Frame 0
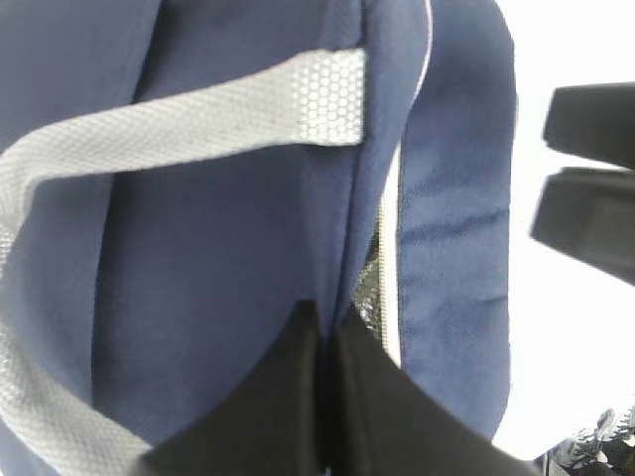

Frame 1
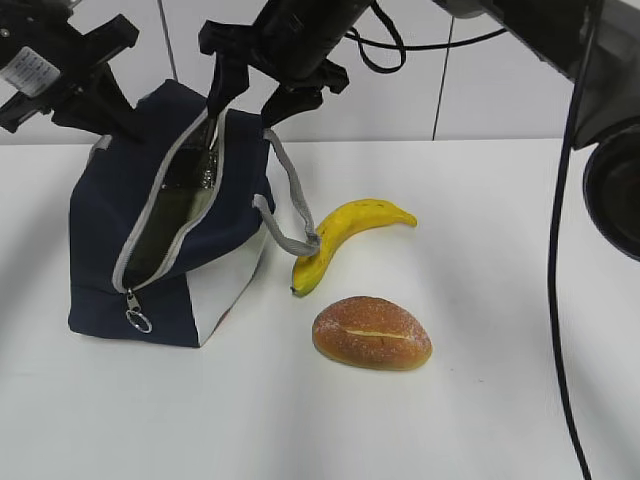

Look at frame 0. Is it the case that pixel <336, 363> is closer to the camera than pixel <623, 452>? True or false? True
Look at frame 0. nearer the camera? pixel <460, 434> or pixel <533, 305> pixel <460, 434>
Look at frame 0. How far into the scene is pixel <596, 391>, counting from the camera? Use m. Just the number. 0.569
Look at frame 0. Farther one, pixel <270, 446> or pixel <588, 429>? pixel <588, 429>
